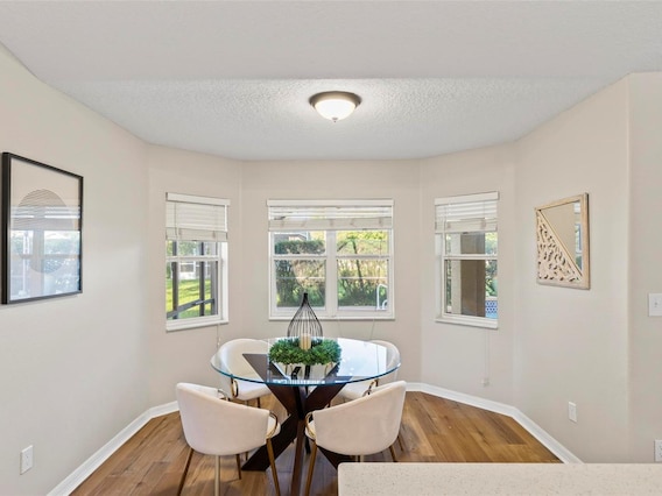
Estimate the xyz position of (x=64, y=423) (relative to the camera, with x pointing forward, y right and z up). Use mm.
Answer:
(2426, -1636, -1078)

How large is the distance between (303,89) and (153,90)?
0.93 m

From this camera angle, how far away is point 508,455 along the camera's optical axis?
9.18 ft

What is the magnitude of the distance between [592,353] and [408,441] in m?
1.45

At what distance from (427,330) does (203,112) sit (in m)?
2.97

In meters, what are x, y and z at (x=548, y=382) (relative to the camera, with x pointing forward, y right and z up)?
(2.99, 1.67, -1.03)

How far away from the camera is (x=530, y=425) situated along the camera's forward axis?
3.20 metres

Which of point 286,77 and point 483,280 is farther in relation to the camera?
point 483,280

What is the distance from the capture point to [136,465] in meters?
2.72

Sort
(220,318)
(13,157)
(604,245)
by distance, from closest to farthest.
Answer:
1. (13,157)
2. (604,245)
3. (220,318)

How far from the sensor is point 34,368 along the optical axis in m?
2.19

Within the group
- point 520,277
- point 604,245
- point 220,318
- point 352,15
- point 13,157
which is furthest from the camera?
point 220,318

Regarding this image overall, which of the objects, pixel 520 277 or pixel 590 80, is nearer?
pixel 590 80

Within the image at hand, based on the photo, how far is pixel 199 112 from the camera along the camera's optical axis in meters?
2.81

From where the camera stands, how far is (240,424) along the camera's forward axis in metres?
2.12

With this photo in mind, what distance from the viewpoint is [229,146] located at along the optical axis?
3643 mm

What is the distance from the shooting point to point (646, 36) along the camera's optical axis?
1.86m

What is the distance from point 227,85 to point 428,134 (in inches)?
68.5

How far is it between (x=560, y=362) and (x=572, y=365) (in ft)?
0.48

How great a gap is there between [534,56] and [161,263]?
3267 millimetres

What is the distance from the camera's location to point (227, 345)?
316cm

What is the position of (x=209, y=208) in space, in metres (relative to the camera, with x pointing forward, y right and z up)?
(3.95, -1.22, 0.39)
